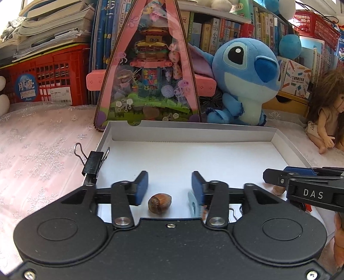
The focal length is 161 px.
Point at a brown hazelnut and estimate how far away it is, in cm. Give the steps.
Location: (159, 203)
Edge pixels: (147, 203), (171, 203)
Size in pixels = 171 - 147 = 24 px
True size: about 2.2 cm
Distance = focal length * true size / size in pixels = 161 * 2.2 / 24 = 14.8 cm
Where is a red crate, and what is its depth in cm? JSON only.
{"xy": [47, 75], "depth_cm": 27.1}
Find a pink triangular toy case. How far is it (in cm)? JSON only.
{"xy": [149, 64], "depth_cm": 22.7}
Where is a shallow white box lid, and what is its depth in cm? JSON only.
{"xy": [188, 131], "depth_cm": 23.7}
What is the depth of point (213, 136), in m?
0.247
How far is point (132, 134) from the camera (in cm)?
22.9
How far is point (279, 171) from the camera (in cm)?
15.2
